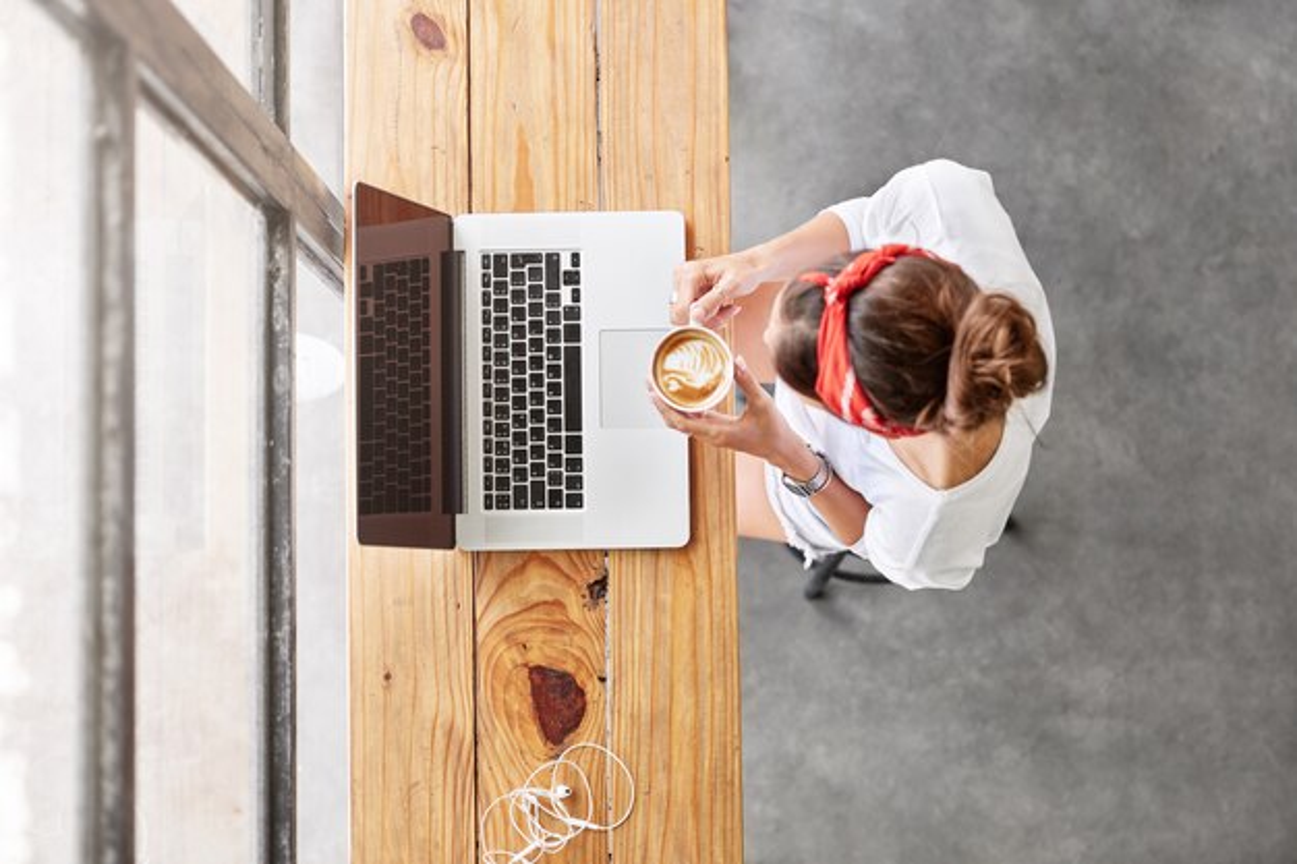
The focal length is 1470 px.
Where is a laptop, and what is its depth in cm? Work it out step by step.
Pixel: (514, 378)
Edge pixels: (440, 212), (577, 548)
Apparent size = √((577 - 440)² + (548 - 212)²) = 363 px
Real size ≈ 38.3 cm
Distance from the camera = focal length · real size / apparent size = 1470 · 38.3 / 363 = 155.1 cm
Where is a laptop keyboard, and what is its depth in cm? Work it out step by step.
Pixel: (531, 382)
Edge pixels: (529, 253), (533, 508)
Apparent size = √((533 - 529)² + (508 - 253)²) = 255 px
Real size ≈ 27.1 cm
Distance from the camera = focal length · real size / apparent size = 1470 · 27.1 / 255 = 156.2 cm
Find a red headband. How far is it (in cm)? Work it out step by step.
Pixel: (838, 344)
Edge pixels: (850, 421), (858, 255)
Apparent size = √((858 - 850)² + (421 - 255)²) = 166 px
Real size ≈ 15.6 cm
Distance from the camera = focal length · real size / apparent size = 1470 · 15.6 / 166 = 138.1 cm
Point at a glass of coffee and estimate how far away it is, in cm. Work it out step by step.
Pixel: (693, 369)
Edge pixels: (693, 326), (693, 411)
Apparent size = 411 - 326 = 85 px
Real size ≈ 8.5 cm
Distance from the camera = focal length · real size / apparent size = 1470 · 8.5 / 85 = 147.0 cm
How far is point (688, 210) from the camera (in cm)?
157.6
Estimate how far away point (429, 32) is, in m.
1.58
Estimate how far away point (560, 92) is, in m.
1.58
